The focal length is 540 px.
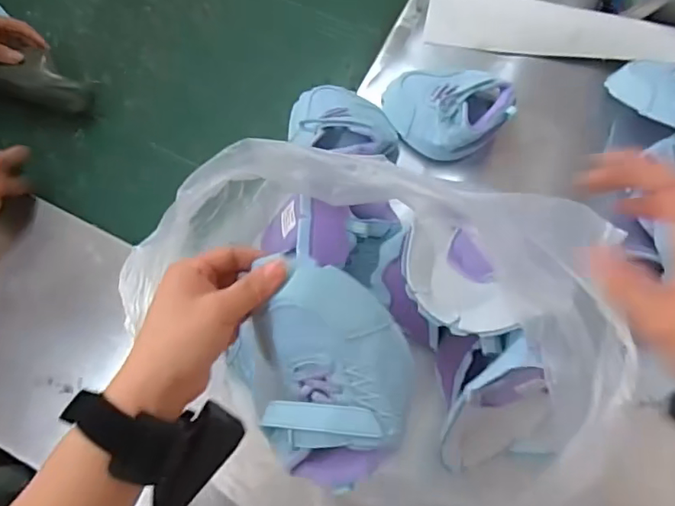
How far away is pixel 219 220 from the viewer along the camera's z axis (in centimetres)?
53.9

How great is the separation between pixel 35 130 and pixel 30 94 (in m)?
0.049

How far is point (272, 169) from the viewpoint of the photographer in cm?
49.2

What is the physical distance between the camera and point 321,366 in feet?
1.212

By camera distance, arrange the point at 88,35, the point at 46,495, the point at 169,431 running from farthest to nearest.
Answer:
the point at 88,35 → the point at 169,431 → the point at 46,495

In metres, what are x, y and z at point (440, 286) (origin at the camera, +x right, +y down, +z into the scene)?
(0.094, 0.029, 0.499)

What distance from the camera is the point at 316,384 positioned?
37.3cm

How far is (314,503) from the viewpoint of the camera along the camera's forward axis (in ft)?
1.500

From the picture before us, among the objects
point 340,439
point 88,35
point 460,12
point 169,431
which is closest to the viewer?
point 169,431

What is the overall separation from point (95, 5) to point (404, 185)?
66.3 centimetres

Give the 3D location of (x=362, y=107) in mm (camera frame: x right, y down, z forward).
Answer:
(31, -187, 674)

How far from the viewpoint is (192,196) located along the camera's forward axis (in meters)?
0.465

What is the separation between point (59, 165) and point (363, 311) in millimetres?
530

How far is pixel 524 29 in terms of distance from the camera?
69.4 cm

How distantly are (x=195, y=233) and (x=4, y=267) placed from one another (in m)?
0.296

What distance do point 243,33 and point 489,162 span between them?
0.424m

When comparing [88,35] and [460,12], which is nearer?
[460,12]

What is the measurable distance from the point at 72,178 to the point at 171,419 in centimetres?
48.3

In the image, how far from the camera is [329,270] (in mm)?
368

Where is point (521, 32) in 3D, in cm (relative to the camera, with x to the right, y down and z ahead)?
(24.5, -29.6, 69.7)

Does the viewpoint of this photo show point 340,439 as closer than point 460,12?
Yes

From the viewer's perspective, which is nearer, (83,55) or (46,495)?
(46,495)

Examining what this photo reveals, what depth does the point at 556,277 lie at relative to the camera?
16.67 inches
